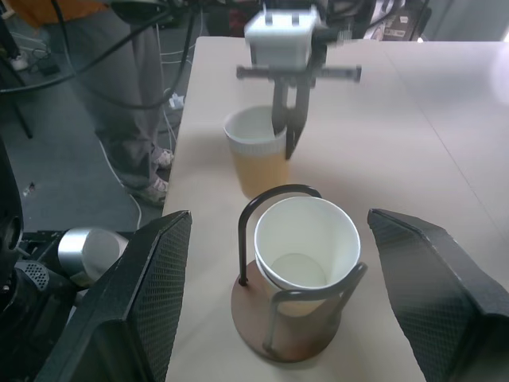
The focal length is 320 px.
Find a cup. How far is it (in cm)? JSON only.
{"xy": [260, 162], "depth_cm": 31.8}
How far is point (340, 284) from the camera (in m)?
0.192
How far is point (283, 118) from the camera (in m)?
0.300
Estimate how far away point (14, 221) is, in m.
0.293
